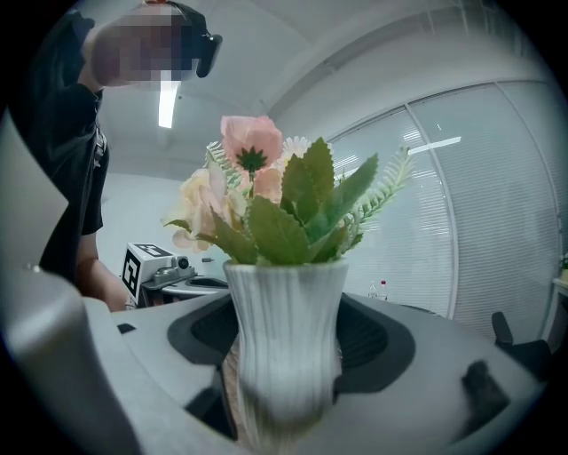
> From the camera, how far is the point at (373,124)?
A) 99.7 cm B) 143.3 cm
A
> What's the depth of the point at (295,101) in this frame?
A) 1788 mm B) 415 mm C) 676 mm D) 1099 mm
A
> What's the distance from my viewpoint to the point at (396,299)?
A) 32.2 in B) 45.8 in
A
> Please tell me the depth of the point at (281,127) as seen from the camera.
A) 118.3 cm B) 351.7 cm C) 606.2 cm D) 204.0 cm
D
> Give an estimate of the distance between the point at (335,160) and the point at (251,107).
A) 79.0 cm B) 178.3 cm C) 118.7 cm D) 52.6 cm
B
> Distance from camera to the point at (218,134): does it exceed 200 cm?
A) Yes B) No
A
